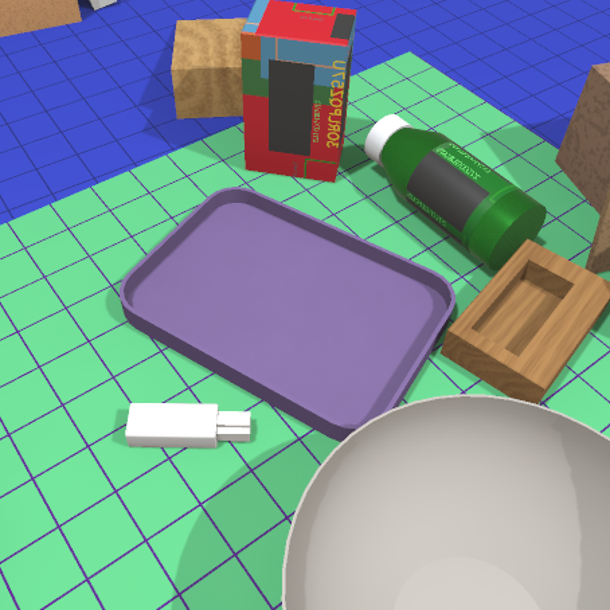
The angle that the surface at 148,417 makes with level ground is 0°.
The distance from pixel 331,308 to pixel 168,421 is 10.7 cm.
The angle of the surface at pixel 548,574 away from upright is 56°.
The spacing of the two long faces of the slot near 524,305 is 2.6 cm.
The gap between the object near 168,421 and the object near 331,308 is 1.3 cm.
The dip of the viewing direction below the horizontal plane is 51°.
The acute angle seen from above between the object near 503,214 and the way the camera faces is 40°.
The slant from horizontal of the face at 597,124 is 90°.
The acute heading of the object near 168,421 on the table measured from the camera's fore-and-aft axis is 87°.
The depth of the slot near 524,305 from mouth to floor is 1.4 cm.
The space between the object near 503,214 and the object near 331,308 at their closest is 2.5 cm.
